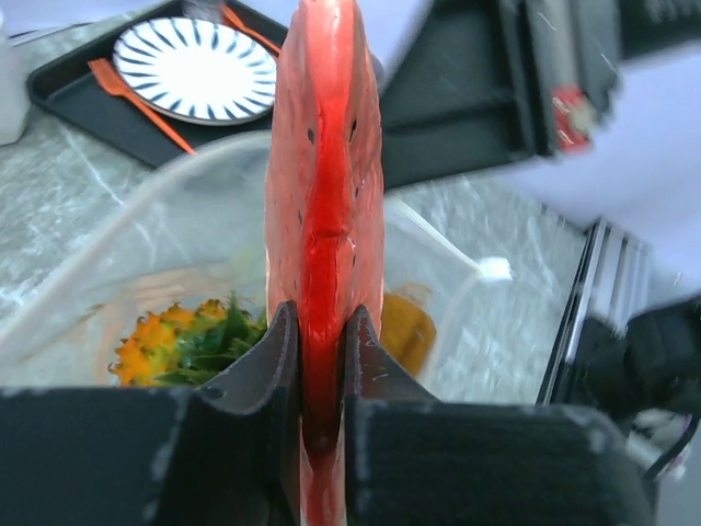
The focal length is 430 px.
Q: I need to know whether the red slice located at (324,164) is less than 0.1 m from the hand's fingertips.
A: yes
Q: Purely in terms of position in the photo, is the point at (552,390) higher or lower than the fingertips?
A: lower
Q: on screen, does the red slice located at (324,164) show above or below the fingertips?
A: above
